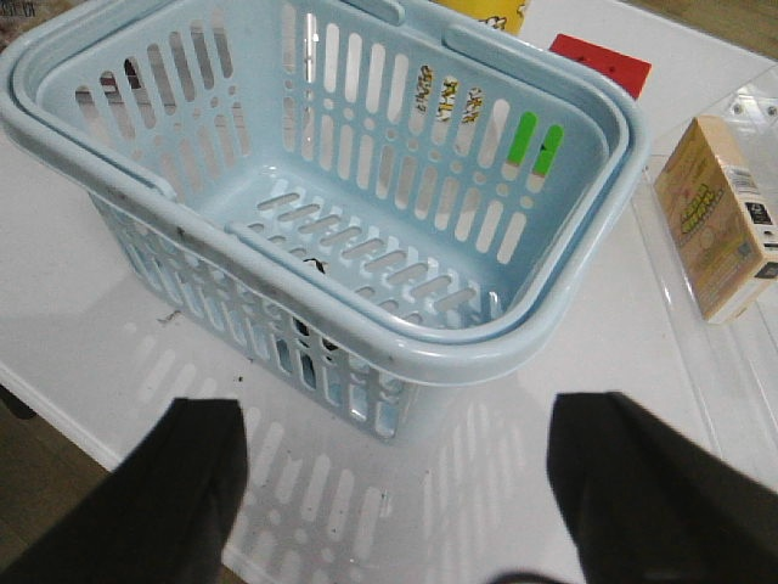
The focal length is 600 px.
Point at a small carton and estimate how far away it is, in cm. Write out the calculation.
Position in the image: (720, 215)
Edges: (689, 128), (752, 302)
Size in pixels = √((752 - 689)² + (302 - 128)²) = 185 px
Actual size ≈ 15.7 cm
Depth = focal length × actual size / size in pixels = 600 × 15.7 / 185 = 50.9 cm
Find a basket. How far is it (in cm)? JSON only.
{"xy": [373, 189], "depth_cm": 49.3}
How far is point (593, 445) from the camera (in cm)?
9.2
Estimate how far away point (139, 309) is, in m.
0.448
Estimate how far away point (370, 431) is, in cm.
39.2
